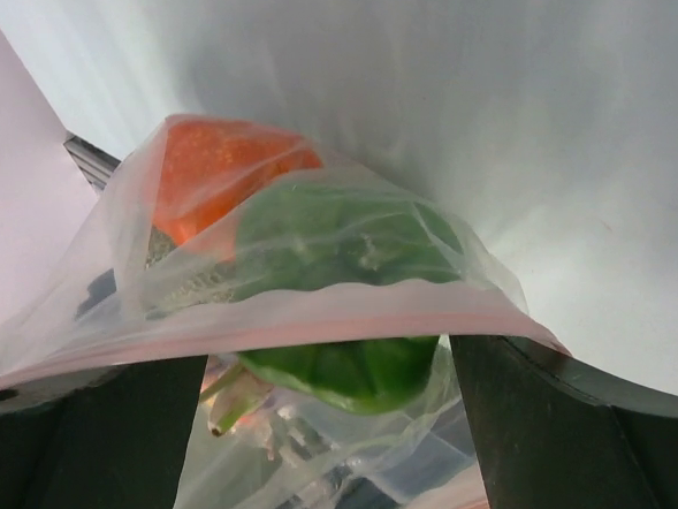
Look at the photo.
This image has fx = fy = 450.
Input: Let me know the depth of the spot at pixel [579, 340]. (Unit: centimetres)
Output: 24 centimetres
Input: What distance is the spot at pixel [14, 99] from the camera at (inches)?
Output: 23 inches
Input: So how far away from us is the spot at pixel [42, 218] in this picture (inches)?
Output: 27 inches
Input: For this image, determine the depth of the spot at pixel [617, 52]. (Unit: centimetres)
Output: 14 centimetres
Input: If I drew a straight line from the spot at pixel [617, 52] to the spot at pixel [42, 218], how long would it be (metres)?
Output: 0.78 metres
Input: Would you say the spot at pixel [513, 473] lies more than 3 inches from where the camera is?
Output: yes
